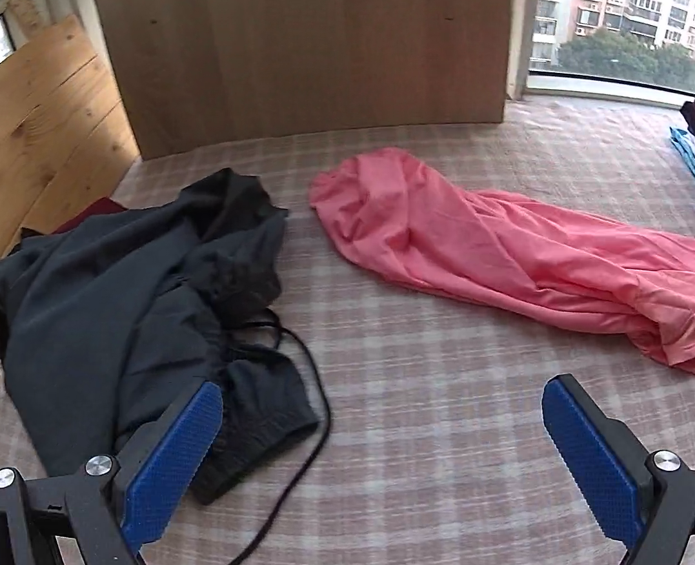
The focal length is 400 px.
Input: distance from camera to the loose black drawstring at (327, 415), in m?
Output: Around 0.278 meters.
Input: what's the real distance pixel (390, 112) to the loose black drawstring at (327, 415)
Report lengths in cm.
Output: Best guess: 39.9 centimeters.
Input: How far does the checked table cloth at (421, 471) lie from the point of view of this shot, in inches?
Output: Looks like 9.8 inches.
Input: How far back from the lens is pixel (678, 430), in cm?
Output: Depth: 22.1 centimeters.
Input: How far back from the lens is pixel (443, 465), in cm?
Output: It's 24.9 centimeters away.
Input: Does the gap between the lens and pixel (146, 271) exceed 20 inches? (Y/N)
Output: N
